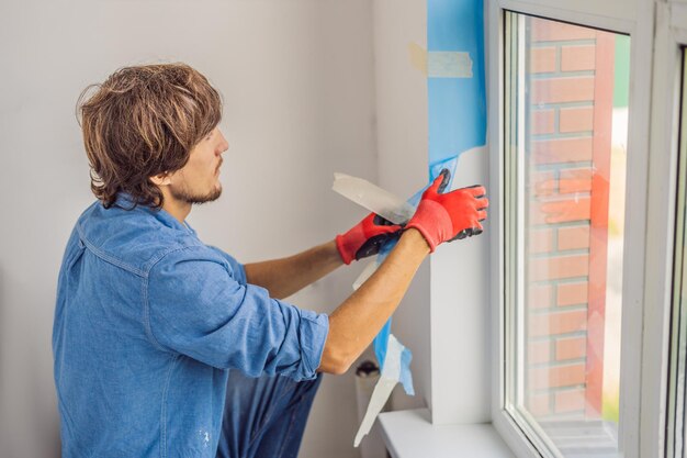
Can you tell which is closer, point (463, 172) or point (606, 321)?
point (606, 321)

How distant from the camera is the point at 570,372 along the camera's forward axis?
1616 mm

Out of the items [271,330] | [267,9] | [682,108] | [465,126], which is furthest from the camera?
[267,9]

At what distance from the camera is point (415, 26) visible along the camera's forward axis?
1698 millimetres

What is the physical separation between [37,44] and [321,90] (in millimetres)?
687

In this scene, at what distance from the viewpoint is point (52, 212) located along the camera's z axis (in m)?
1.96

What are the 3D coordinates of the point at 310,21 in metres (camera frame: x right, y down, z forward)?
(-0.08, -0.52, 1.99)

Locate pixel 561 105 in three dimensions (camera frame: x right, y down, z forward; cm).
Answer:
(41, -23, 149)

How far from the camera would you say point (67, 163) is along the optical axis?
1.95 meters

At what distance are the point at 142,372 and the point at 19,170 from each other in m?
0.74

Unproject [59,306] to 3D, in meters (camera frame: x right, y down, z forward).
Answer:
(-0.58, 0.16, 1.64)

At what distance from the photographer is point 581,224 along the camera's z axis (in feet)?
4.93

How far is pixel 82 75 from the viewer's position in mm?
1911

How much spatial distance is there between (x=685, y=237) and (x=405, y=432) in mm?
953

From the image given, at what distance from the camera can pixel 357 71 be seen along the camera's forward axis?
6.72 feet

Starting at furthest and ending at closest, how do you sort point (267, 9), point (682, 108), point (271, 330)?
point (267, 9)
point (271, 330)
point (682, 108)

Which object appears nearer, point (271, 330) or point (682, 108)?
point (682, 108)

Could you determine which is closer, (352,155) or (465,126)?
(465,126)

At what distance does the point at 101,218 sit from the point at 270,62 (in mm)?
697

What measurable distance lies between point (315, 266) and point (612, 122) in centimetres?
79

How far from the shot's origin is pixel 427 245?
1.47 m

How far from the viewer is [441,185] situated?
159cm

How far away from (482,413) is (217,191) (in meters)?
0.82
